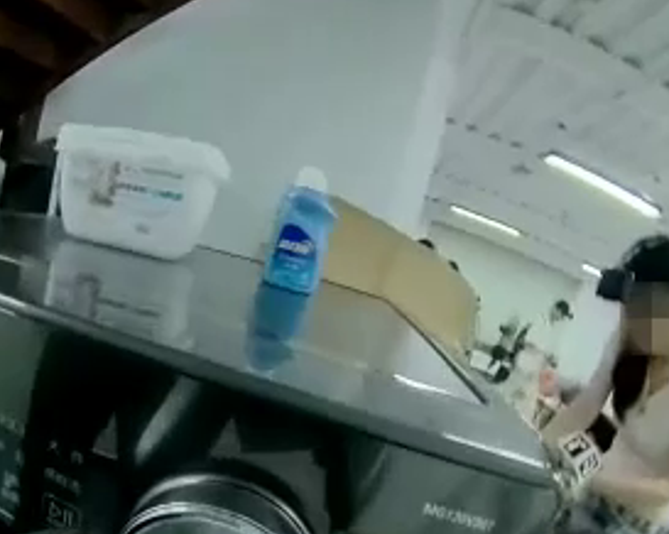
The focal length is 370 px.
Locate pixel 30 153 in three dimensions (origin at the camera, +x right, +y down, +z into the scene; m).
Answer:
(-0.955, -0.444, 0.967)

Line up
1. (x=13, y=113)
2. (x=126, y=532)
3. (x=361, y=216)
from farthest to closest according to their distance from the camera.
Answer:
(x=13, y=113)
(x=361, y=216)
(x=126, y=532)

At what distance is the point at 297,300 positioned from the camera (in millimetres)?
310

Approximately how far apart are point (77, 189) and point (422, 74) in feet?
5.23

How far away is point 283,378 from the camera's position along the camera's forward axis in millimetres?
107

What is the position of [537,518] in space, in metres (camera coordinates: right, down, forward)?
(0.071, 0.074, 0.102)

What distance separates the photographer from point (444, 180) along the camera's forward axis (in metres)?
5.30

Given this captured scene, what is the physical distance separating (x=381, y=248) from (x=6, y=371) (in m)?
0.95

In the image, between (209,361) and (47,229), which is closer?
(209,361)

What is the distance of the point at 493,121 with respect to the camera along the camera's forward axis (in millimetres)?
3732

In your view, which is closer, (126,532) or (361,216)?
(126,532)

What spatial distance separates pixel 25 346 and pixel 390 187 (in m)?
1.59

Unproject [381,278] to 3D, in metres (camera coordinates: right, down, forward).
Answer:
(0.111, 0.025, 0.920)

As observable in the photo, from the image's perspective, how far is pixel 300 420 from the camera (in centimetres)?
9.8

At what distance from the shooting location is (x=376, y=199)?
63.43 inches

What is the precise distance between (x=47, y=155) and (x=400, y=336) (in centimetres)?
123.5

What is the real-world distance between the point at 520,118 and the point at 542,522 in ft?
13.23

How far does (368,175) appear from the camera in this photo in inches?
62.89

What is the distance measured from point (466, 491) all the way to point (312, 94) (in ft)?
5.38

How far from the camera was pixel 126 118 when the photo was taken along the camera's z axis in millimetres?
1522

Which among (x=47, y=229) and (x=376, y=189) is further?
(x=376, y=189)

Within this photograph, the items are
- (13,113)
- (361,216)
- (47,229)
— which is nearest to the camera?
(47,229)

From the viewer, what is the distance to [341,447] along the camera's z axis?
0.322ft
